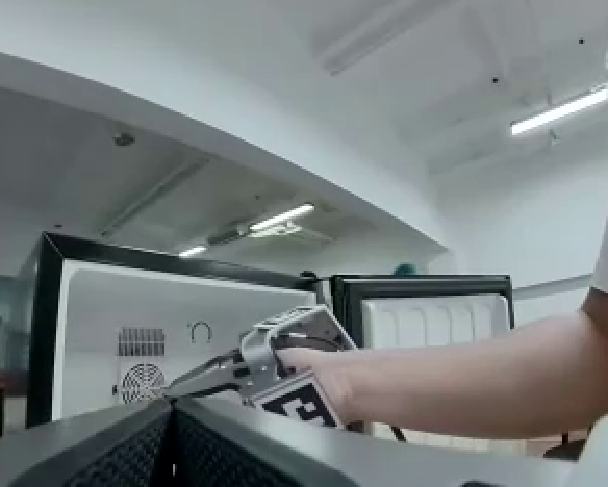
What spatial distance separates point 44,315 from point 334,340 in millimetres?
281

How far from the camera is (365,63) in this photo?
9.297 feet

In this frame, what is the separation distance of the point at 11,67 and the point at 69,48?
0.25 metres

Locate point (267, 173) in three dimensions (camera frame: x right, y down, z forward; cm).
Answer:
(-20.4, -41.8, 189.1)

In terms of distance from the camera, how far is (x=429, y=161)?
4464 millimetres

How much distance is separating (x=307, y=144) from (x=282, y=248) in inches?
150.63

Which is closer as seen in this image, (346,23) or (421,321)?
(421,321)

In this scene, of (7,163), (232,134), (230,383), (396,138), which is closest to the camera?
(230,383)

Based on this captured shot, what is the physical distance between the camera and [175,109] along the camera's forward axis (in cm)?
124.7

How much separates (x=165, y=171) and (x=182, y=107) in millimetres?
2082

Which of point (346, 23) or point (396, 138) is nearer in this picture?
point (346, 23)

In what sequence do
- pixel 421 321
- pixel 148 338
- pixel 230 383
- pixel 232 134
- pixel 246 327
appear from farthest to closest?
pixel 232 134 > pixel 246 327 > pixel 421 321 > pixel 148 338 > pixel 230 383

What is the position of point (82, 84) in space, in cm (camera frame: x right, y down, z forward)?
(-79.9, -64.7, 92.8)

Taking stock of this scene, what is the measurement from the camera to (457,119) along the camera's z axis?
3.72 metres

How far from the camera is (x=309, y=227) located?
5.23 meters

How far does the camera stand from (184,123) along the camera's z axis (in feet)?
4.32

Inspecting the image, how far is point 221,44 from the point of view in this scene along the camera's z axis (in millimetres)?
1700

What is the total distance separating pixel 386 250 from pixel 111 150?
13.001 feet

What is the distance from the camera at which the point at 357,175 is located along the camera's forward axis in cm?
260.7

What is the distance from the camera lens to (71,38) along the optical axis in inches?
35.57

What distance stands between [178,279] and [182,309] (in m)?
0.25

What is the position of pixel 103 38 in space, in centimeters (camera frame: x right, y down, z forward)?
(-78.5, -92.7, 103.0)
